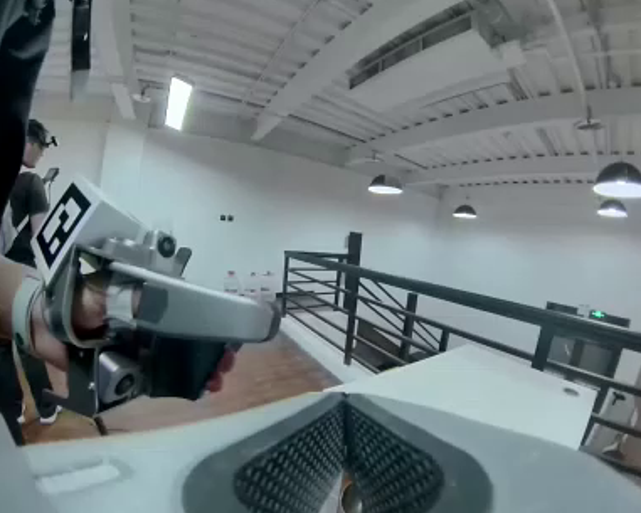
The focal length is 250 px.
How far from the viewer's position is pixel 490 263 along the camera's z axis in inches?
208.34

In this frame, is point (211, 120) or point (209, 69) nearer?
point (209, 69)

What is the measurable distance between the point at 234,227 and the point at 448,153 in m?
3.960

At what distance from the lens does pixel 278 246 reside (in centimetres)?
426.8

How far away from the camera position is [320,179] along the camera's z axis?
4532 millimetres

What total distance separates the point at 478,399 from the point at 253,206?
394.8 centimetres

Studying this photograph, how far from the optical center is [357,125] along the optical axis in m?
3.623

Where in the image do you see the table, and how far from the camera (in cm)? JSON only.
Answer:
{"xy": [497, 389], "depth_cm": 66.1}

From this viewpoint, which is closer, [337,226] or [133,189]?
[133,189]

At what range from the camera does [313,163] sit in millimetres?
4439

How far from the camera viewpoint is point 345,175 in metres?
4.772

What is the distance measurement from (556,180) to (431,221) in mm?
3076

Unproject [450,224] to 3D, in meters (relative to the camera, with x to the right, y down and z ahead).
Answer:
(3.429, -0.875, 6.209)

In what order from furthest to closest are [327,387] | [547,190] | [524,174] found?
1. [547,190]
2. [524,174]
3. [327,387]

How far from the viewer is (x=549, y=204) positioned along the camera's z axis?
4.178 m

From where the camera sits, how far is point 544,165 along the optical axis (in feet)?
10.289

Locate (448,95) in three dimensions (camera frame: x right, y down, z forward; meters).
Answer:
(1.177, -1.555, 2.006)

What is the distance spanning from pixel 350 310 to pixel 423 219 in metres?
4.693
